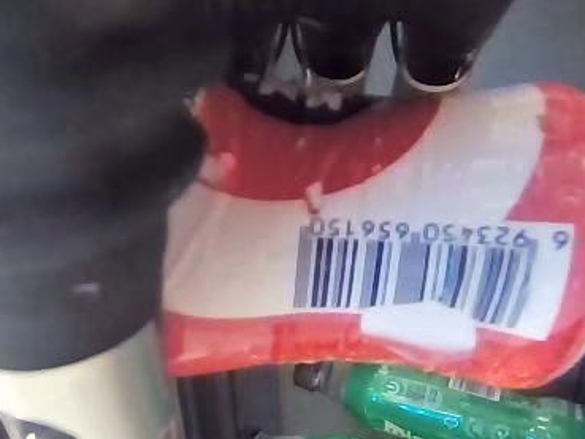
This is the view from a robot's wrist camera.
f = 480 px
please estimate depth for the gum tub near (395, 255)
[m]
0.087
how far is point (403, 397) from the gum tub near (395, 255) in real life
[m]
0.272
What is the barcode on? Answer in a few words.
The red and white container
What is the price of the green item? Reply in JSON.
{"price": null, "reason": "can't tell from the photo"}
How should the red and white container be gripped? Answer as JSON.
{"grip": "across its narrower middle", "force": "gentle but firm", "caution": "avoid squeezing hard enough to dent it"}
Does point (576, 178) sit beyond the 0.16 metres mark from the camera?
no
